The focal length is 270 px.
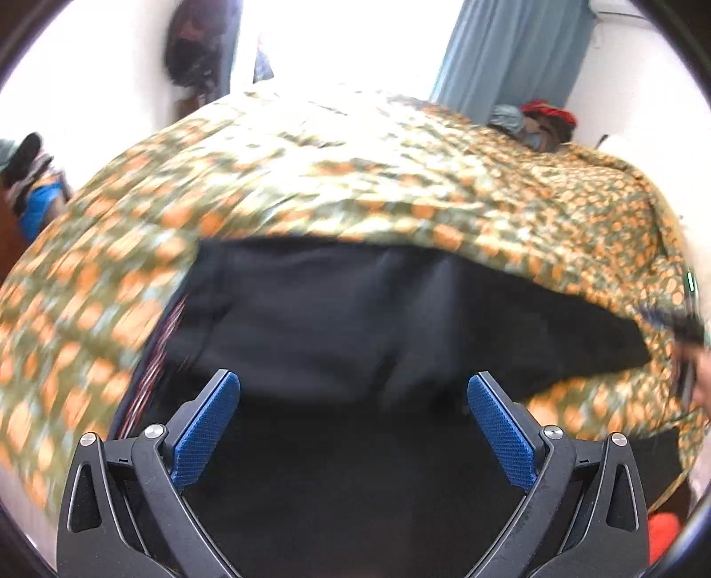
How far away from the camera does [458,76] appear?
147.7cm

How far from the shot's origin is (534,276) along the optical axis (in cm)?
39.6

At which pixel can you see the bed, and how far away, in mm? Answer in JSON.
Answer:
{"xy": [355, 178], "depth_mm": 450}

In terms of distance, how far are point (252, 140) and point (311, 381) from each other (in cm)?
52.6

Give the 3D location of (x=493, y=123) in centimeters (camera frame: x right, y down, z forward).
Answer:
(115.7, -139.2, 170.9)

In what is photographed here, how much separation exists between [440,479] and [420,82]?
2736 millimetres

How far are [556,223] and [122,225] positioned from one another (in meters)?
0.996

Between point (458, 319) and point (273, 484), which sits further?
point (458, 319)

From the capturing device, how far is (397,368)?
0.658ft

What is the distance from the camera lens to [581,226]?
2.159 ft

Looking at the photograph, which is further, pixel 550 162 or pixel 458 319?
pixel 550 162

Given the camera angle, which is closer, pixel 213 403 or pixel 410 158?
pixel 213 403

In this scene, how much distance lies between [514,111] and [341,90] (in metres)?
1.573

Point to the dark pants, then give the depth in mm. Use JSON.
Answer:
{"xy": [355, 320], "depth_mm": 243}

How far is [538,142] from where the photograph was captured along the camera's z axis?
1.606 meters

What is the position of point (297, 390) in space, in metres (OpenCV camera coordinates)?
(-0.038, 0.067, 0.181)

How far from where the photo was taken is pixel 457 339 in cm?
25.3

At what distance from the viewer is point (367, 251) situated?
0.330 meters

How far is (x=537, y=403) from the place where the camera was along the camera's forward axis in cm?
23.8
